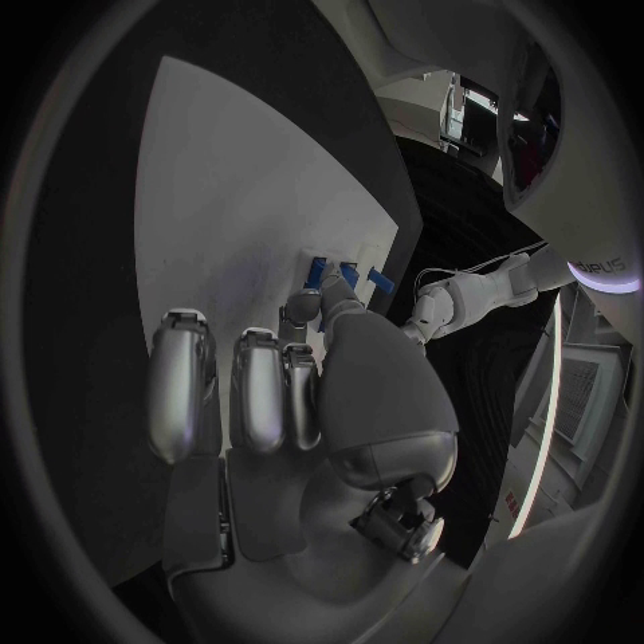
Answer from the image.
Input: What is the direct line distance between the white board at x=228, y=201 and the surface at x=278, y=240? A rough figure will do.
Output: 5 centimeters
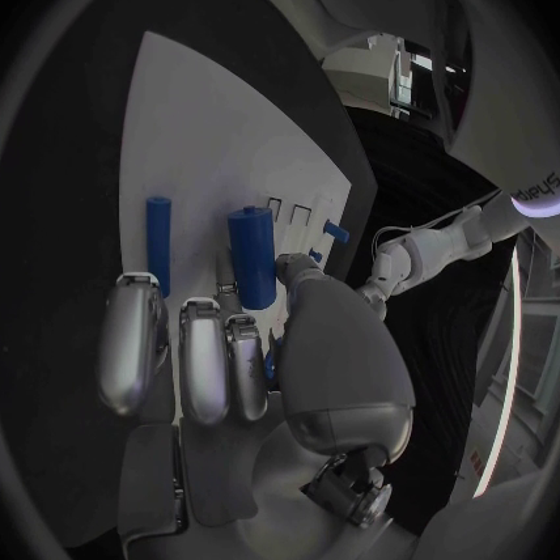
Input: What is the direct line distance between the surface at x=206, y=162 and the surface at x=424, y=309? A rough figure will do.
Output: 121 centimeters
